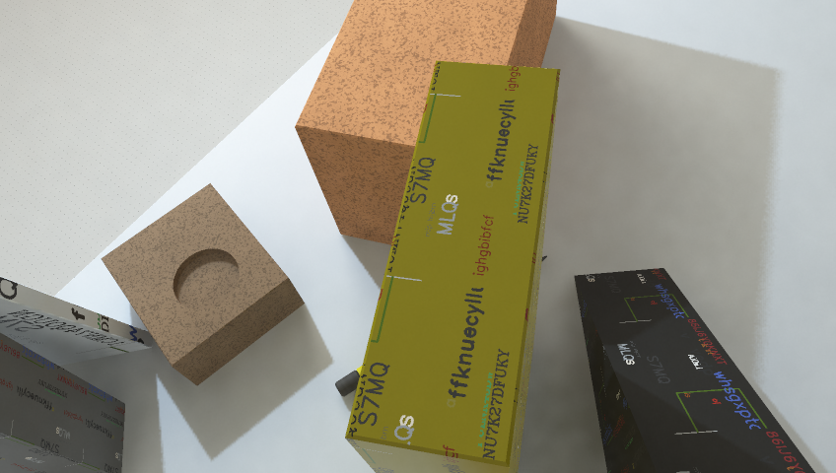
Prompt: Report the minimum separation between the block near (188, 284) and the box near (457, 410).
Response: around 100 mm

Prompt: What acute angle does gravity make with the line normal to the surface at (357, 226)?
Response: around 90 deg

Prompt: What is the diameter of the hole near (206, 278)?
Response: around 38 mm

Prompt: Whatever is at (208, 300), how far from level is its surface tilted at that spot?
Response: around 0 deg

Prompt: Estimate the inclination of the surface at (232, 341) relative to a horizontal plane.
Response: around 90 deg

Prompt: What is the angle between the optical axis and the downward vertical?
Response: around 30 deg

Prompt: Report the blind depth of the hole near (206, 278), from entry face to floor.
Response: around 6 mm

